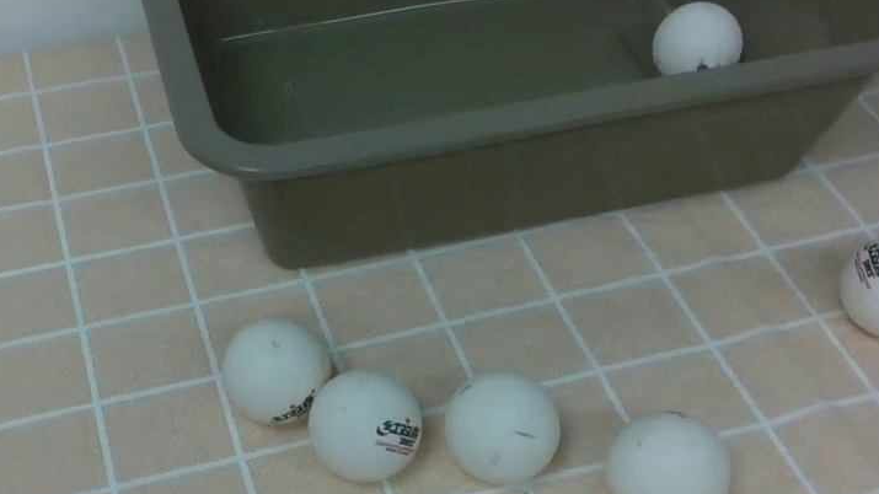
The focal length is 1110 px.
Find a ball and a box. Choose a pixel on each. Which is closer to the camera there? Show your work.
Ball: at (503, 419), depth ≈ 37.5 cm
Box: at (405, 5), depth ≈ 58.3 cm
Comparison: 37.5 < 58.3
Closer to the camera: ball
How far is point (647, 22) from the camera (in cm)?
57.4
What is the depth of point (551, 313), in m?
0.452
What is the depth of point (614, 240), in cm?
47.8
